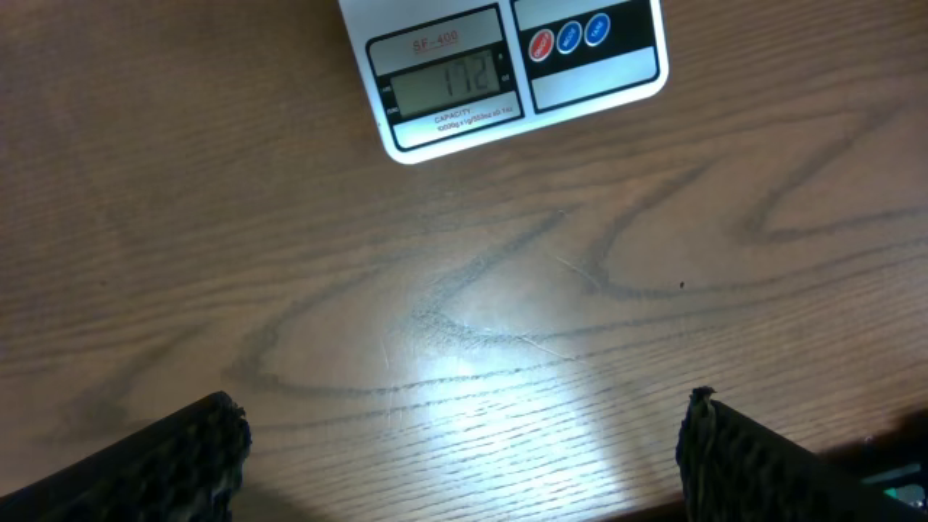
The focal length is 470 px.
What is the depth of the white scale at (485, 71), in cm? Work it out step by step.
True size ≈ 15.3 cm
Edge pixels: (364, 81), (664, 81)
Apparent size = 664 - 364 = 300 px
Depth = focal length · true size / apparent size = 470 · 15.3 / 300 = 24.0 cm
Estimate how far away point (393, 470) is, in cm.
28.6
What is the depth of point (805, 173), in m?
0.267
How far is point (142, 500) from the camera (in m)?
0.071
